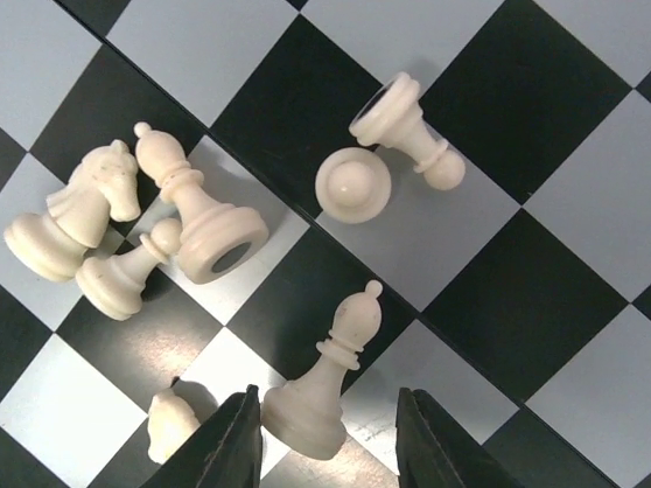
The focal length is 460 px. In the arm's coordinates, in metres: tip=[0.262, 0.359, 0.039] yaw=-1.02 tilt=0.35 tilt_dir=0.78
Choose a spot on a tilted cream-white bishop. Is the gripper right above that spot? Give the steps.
Tilted cream-white bishop: at (331, 377)
Where the gripper would land: (328, 414)
Gap right in the image ≈ 0.001 m
Gap up in the image ≈ 0.007 m
Image right, in the arm's axes = (cos(yaw), sin(yaw)) = (cos(-1.02), sin(-1.02)) = (0.523, -0.852)
Image up, in the arm's axes = (-sin(yaw), cos(yaw)) = (0.852, 0.523)
Move = gap right · image right + gap up · image up = 0.001 · (0.523, -0.852) + 0.007 · (0.852, 0.523) = (0.006, 0.003) m
Goal = tip + move = (0.262, 0.359) + (0.006, 0.003) = (0.268, 0.362) m
Length of the move = √(0.006² + 0.003²) = 0.007 m
Lined up (within 0.02 m)? 0.007 < 0.02, so yes
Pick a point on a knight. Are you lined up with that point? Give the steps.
Knight: at (69, 220)
Where the gripper would land: (328, 414)
Gap right in the image ≈ -0.055 m
Gap up in the image ≈ 0.041 m
Image right, in the arm's axes = (cos(yaw), sin(yaw)) = (cos(-1.02), sin(-1.02)) = (0.523, -0.852)
Image up, in the arm's axes = (-sin(yaw), cos(yaw)) = (0.852, 0.523)
Move = gap right · image right + gap up · image up = -0.055 · (0.523, -0.852) + 0.041 · (0.852, 0.523) = (0.006, 0.068) m
Goal = tip + move = (0.262, 0.359) + (0.006, 0.068) = (0.268, 0.427) m
Length of the move = √(0.006² + 0.068²) = 0.068 m
Lined up (within 0.02 m)? 0.068 ≥ 0.02, so no
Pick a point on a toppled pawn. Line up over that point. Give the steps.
Toppled pawn: at (413, 126)
Where the gripper would land: (328, 414)
Gap right in the image ≈ 0.017 m
Gap up in the image ≈ 0.058 m
Image right, in the arm's axes = (cos(yaw), sin(yaw)) = (cos(-1.02), sin(-1.02)) = (0.523, -0.852)
Image up, in the arm's axes = (-sin(yaw), cos(yaw)) = (0.852, 0.523)
Move = gap right · image right + gap up · image up = 0.017 · (0.523, -0.852) + 0.058 · (0.852, 0.523) = (0.058, 0.016) m
Goal = tip + move = (0.262, 0.359) + (0.058, 0.016) = (0.320, 0.375) m
Length of the move = √(0.058² + 0.016²) = 0.060 m
Lined up before moving (within 0.02 m)? 0.060 ≥ 0.02, so no
